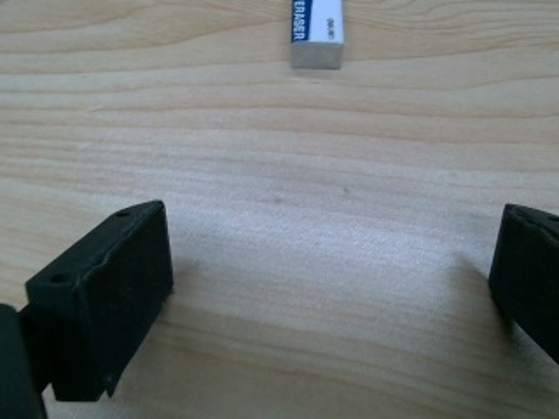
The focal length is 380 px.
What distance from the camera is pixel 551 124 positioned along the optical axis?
11.8 cm

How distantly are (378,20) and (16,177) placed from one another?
136mm

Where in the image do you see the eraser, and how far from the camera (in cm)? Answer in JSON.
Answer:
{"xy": [318, 32], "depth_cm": 12.4}

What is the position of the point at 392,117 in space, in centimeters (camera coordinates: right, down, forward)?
(3.7, -3.0, 12.2)

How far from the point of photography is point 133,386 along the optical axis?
90mm

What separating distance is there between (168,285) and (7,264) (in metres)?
0.05

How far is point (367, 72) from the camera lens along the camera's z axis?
0.13m

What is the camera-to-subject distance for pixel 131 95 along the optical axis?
0.13 meters

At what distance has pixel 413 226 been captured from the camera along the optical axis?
10.5 cm

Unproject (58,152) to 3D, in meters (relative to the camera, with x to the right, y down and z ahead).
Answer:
(-0.069, -0.018, 0.121)

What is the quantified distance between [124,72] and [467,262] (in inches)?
5.01

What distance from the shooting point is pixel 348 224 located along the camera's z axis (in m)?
0.11

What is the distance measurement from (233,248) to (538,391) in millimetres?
82

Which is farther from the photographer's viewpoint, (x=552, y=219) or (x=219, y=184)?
(x=219, y=184)

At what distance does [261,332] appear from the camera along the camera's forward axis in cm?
9.4

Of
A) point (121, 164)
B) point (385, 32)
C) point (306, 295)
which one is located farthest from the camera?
point (385, 32)

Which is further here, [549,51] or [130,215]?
[549,51]

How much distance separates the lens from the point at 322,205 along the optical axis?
0.11 meters
